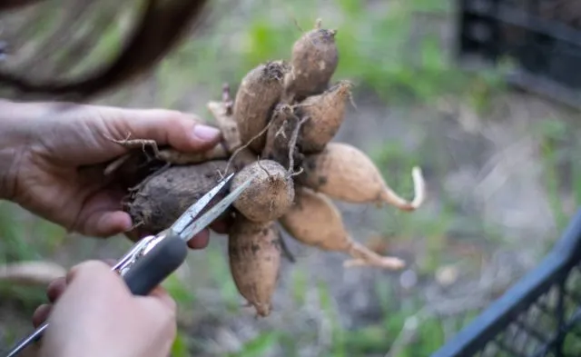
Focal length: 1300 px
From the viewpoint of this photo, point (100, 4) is 67.9 centimetres away.
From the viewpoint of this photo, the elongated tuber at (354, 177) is 74.0 centimetres away.
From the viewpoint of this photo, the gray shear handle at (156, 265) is 61.2 centimetres away.
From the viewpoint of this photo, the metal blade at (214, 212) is 66.0 centimetres away.
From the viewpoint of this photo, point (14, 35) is 72.4 centimetres away.
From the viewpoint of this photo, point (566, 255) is 79.8 centimetres away.
